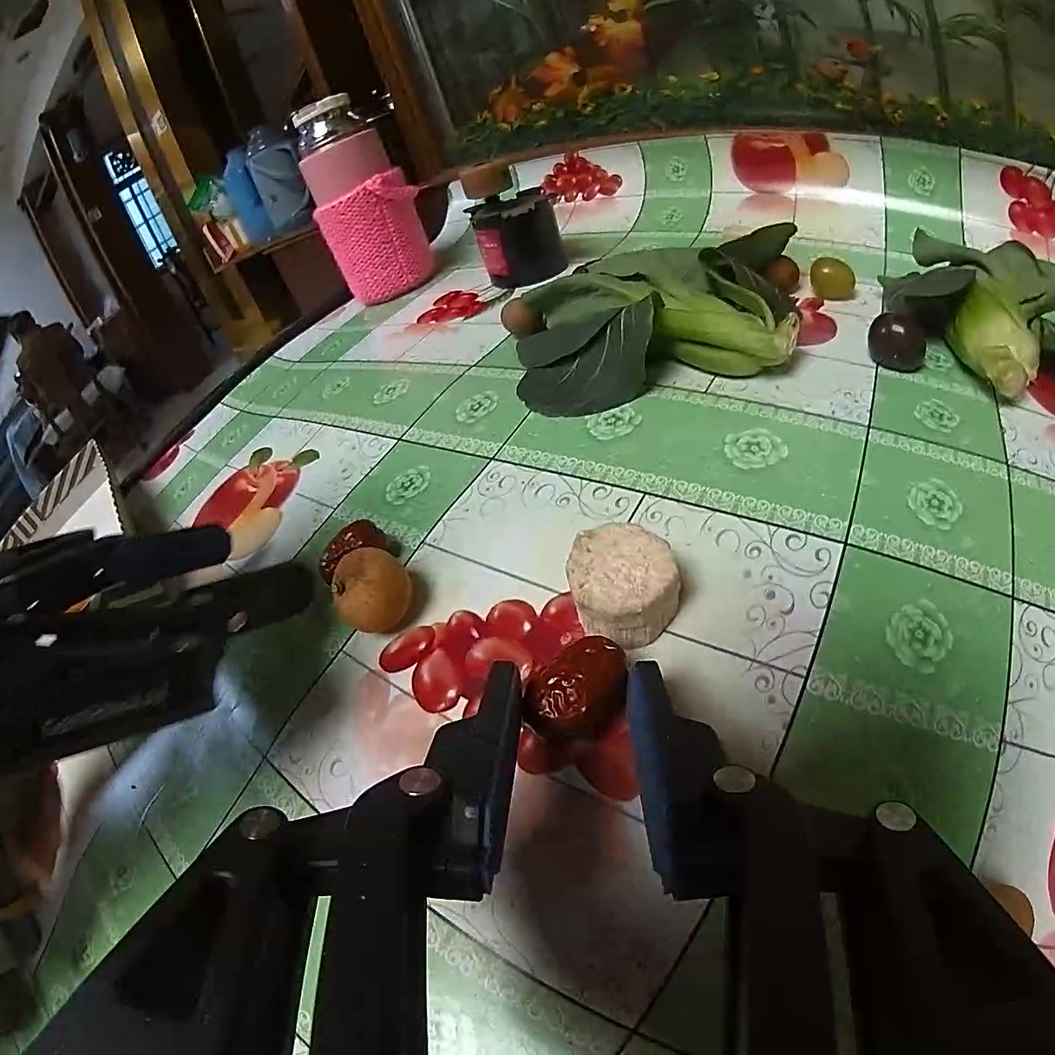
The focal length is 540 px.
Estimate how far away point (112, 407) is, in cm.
225.3
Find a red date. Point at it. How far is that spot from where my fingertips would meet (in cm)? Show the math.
Where the fingertips would meet: pixel (568, 692), depth ≈ 12.9 cm
Red date: pixel (576, 690), depth ≈ 12.1 cm
Forward = object depth − fingertip depth = 12.1 − 12.9 = -0.8 cm
Right of the fingertips ≈ 0.2 cm
Down from the fingertips ≈ -0.3 cm
Distance = √(forward² + right² + down²) = √((-0.8)² + 0.2² + (-0.3)²) = 0.9 cm
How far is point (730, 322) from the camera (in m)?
0.20
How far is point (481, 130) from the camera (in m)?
1.02
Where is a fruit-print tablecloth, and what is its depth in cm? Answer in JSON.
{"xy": [820, 464], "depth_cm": 16.9}
